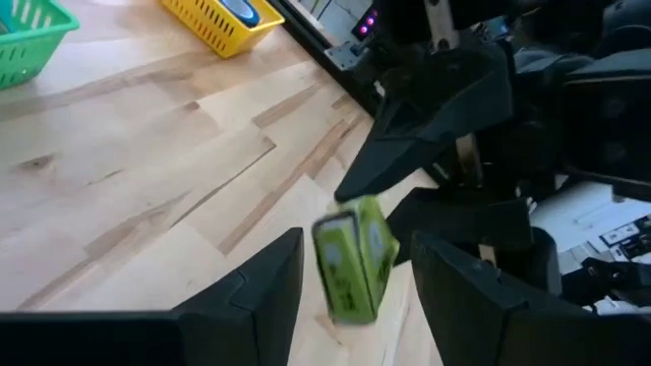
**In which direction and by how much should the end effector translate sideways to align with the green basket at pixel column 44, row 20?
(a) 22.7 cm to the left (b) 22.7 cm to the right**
a

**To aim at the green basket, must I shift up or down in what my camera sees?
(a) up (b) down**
a

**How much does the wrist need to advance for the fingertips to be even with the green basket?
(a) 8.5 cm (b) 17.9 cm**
b

